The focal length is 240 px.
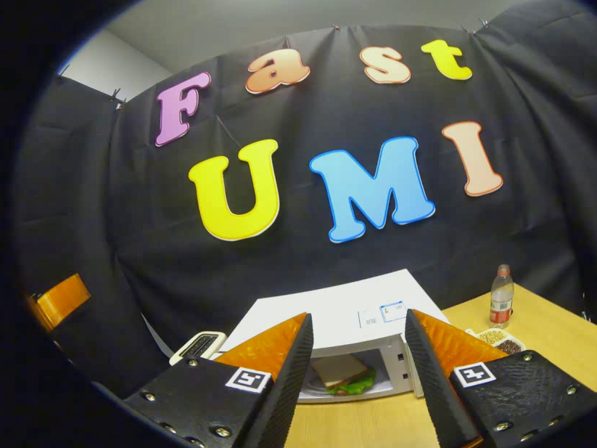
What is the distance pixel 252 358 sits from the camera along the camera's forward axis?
0.093m

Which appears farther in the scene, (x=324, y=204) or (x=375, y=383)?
(x=324, y=204)

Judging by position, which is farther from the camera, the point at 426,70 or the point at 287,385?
the point at 426,70

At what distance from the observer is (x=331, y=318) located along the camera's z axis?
40.8cm

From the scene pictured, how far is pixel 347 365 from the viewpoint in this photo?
424 mm

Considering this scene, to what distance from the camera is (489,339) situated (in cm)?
35.3

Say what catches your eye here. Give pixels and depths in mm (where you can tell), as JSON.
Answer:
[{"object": "microwave", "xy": [337, 307], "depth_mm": 448}, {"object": "table", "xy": [352, 438]}]

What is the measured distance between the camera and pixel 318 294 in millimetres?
545

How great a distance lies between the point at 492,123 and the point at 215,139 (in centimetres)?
97.3

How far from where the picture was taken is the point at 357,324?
1.182 ft

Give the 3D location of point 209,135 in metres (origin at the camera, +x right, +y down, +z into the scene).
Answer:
(-0.311, -0.318, 0.677)

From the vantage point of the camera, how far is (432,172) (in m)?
0.608

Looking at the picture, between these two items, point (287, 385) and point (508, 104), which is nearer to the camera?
point (287, 385)

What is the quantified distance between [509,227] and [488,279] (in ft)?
0.741

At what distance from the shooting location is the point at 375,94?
23.94 inches

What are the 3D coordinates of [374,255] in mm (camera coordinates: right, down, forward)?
(222, 107, 654)

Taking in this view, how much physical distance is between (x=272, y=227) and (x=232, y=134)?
0.355 metres

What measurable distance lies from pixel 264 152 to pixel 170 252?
0.478 m
